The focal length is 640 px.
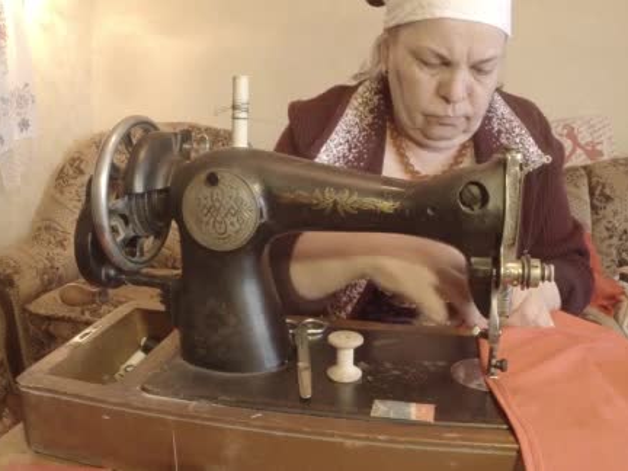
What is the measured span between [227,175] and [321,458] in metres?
0.35

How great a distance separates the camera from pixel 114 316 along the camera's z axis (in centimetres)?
103

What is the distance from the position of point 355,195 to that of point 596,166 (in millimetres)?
2123

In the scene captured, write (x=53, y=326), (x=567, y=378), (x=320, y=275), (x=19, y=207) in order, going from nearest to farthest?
(x=567, y=378) → (x=320, y=275) → (x=53, y=326) → (x=19, y=207)

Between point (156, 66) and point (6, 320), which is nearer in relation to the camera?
point (6, 320)

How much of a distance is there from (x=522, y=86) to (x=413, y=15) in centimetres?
199

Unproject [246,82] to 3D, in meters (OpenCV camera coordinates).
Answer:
(-0.09, -0.21, 0.87)

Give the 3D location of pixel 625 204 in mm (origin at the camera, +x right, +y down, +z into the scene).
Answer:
(1240, -124, 2504)

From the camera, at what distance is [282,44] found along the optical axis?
9.94 feet

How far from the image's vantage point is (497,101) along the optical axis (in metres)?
1.23

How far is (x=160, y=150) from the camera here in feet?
2.79

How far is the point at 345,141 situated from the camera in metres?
1.23

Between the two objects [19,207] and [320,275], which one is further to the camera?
[19,207]

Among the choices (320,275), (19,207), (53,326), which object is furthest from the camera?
(19,207)

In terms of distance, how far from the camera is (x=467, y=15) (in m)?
1.00

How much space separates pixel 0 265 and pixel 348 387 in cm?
195

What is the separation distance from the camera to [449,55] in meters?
1.03

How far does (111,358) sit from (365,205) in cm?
47

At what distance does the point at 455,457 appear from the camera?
68 cm

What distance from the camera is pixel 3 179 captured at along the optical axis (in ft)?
8.52

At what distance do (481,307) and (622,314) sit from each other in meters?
1.26

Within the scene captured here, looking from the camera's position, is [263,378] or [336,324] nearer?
[263,378]

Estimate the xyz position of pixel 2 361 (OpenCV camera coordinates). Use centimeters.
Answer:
(-112, 45, 235)
